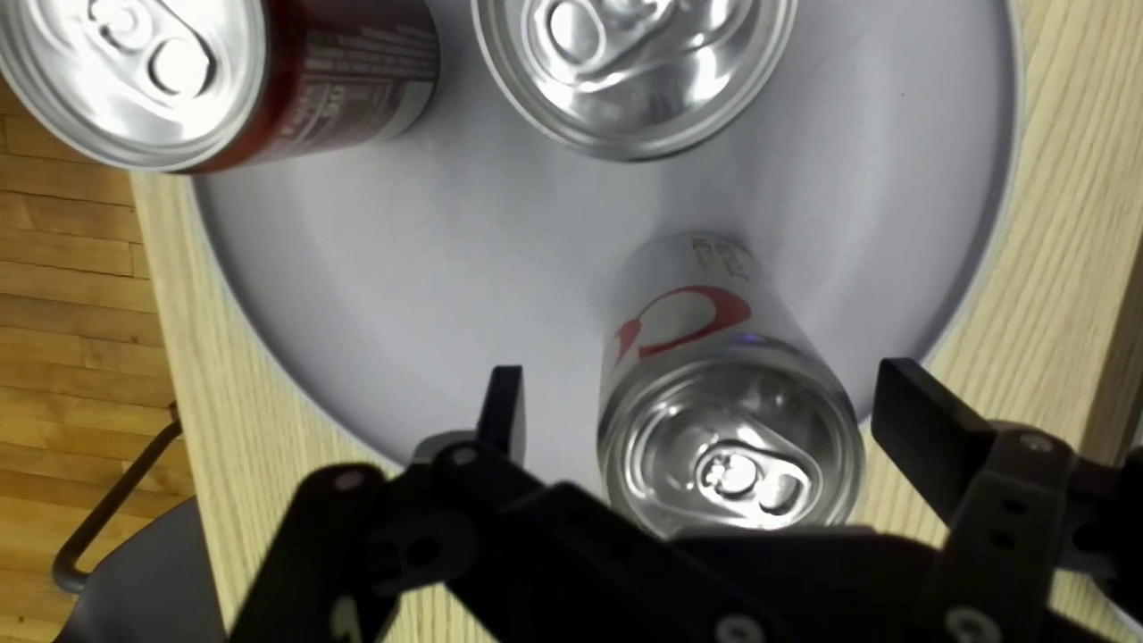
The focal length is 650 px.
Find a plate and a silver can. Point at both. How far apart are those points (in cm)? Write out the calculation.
Plate: pixel (402, 269), depth ≈ 23.8 cm
Silver can: pixel (728, 412), depth ≈ 13.2 cm
Difference in the image plane ≈ 10.1 cm
Depth difference = 23.8 − 13.2 = 10.6 cm
Straight-line distance = √(difference in the image plane² + depth difference²) = √(10.1² + 10.6²) = 14.6 cm
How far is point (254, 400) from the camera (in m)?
0.266
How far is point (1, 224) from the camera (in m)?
1.044
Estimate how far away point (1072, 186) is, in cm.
21.3
